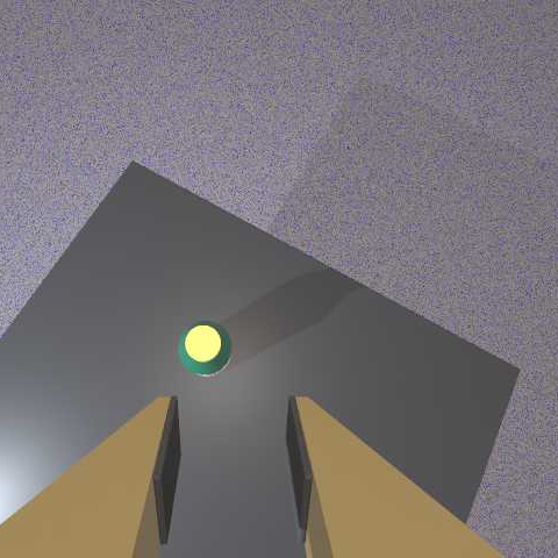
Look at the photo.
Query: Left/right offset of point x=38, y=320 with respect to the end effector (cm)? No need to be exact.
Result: Left by 22cm
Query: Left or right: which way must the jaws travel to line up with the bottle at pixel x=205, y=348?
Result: Left
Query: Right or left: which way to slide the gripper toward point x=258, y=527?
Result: Right
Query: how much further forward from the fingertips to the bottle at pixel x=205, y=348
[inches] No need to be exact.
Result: 8in
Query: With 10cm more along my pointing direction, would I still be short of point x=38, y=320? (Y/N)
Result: Y
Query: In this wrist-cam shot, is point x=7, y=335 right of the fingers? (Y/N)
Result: N
